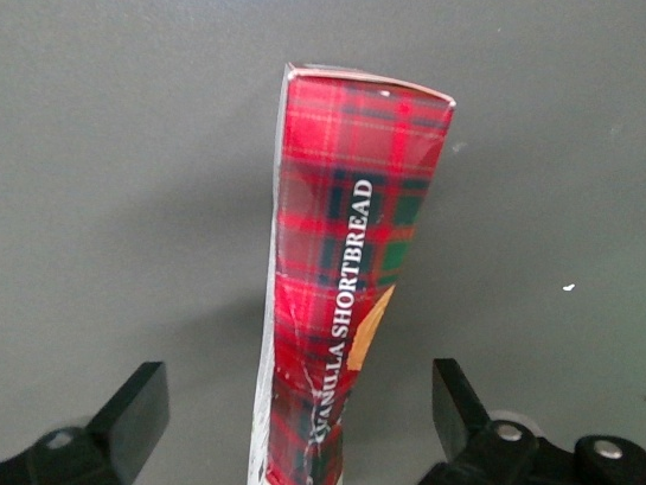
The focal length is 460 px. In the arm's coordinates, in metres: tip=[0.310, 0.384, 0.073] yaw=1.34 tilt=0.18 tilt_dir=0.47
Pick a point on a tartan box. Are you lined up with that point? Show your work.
Tartan box: pixel (345, 284)
Spot straight below the gripper: (296, 364)
Gap right in the picture ~ 0.013 m
Gap up in the picture ~ 0.044 m
Picture right, in the arm's axes = (cos(yaw), sin(yaw)) = (cos(1.34), sin(1.34)) = (0.229, 0.973)
Picture up, in the arm's axes = (-sin(yaw), cos(yaw)) = (-0.973, 0.229)
Move = gap right * picture right + gap up * picture up = 0.013 * (0.229, 0.973) + 0.044 * (-0.973, 0.229) = (-0.040, 0.023) m
Target = tip + move = (0.310, 0.384) + (-0.040, 0.023) = (0.270, 0.407) m
Distance to move = sqrt((-0.040)**2 + 0.023**2) = 0.046 m
Lined up (within 0.02 m)? 0.046 >= 0.02, so no
